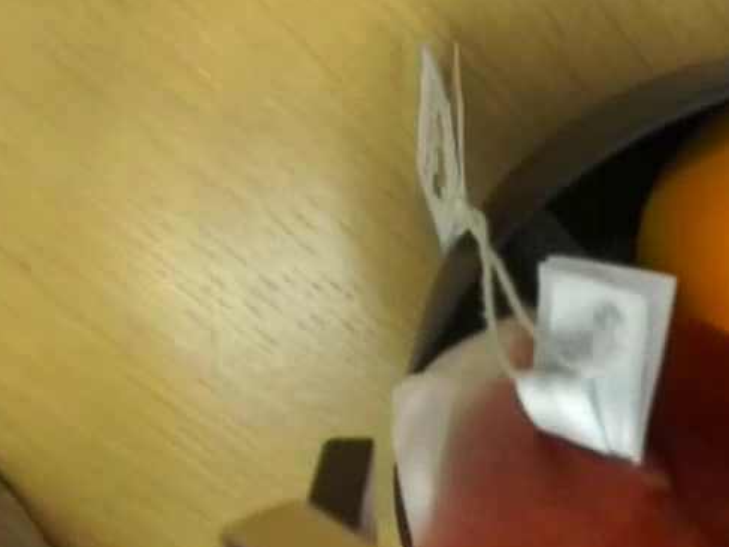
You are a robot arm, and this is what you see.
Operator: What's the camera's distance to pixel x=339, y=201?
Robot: approx. 26.5 centimeters
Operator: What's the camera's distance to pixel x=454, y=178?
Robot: approx. 25.8 centimeters
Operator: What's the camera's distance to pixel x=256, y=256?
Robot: approx. 27.0 centimeters
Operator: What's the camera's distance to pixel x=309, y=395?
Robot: approx. 29.0 centimeters
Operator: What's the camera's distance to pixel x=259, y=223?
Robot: approx. 26.6 centimeters
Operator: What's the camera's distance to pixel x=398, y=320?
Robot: approx. 28.1 centimeters
